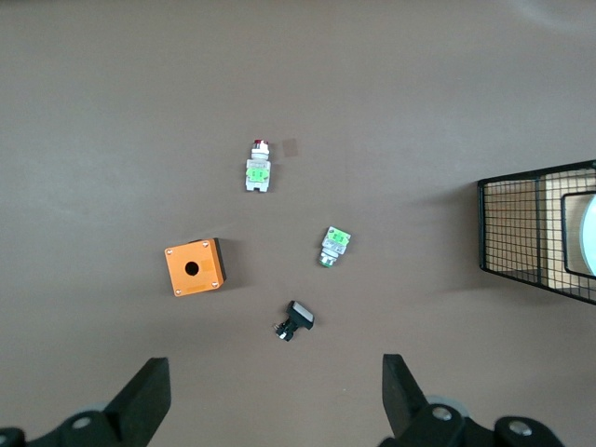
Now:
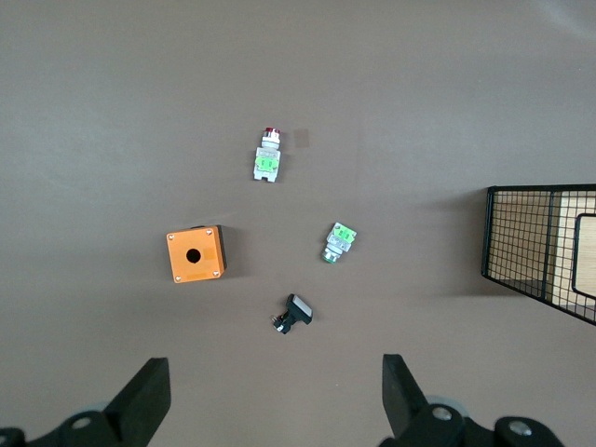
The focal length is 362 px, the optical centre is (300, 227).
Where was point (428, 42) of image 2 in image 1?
[405, 46]
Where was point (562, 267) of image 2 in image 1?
[553, 250]
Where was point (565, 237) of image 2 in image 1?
[553, 220]
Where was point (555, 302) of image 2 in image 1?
[551, 285]
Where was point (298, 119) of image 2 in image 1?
[285, 129]
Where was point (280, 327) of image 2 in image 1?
[283, 334]
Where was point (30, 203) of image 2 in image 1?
[34, 230]
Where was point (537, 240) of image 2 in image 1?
[528, 226]
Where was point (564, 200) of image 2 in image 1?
[548, 183]
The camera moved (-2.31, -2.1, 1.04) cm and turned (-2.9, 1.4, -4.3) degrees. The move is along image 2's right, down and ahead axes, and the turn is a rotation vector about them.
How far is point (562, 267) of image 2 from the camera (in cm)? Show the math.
In image 1: (553, 250)
Lens distortion: small
With the camera's turn undone = (553, 250) rotated by (2.9, -1.4, 4.3) degrees = (538, 250)
Parallax in x = 538 − 562 = -24 px
Pixels from centre = 538 − 300 = 238 px
Depth = (focal length × move right − pixels from centre × move ahead) ÷ parallax = (362 × (-2.31) − 238 × 1.04) ÷ (-24) = (-836.22 − 247.52) ÷ (-24) = -1083.74 ÷ (-24) = 45.2 cm
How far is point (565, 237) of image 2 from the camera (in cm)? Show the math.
In image 1: (553, 220)
Lens distortion: small
With the camera's turn undone = (553, 220) rotated by (2.9, -1.4, 4.3) degrees = (541, 220)
Parallax in x = 541 − 565 = -24 px
Pixels from centre = 541 − 300 = 241 px
Depth = (focal length × move right − pixels from centre × move ahead) ÷ parallax = (362 × (-2.31) − 241 × 1.04) ÷ (-24) = (-836.22 − 250.64) ÷ (-24) = -1086.86 ÷ (-24) = 45.3 cm
